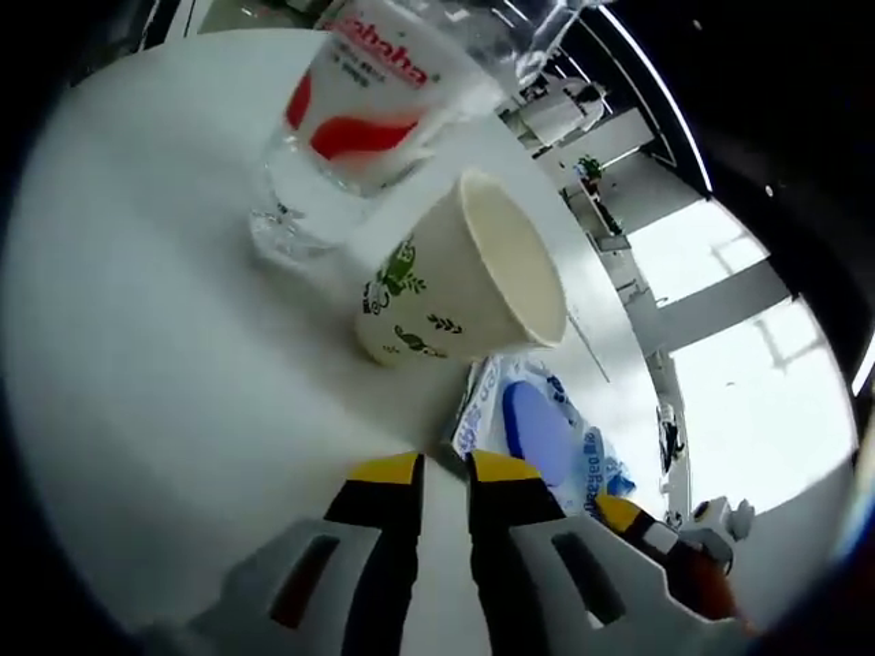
[request] How broad is the paper cup (centimeters)?
[reply] 5.6
[request] What's the range from the camera to the paper cup (centimeters)?
[reply] 8.3
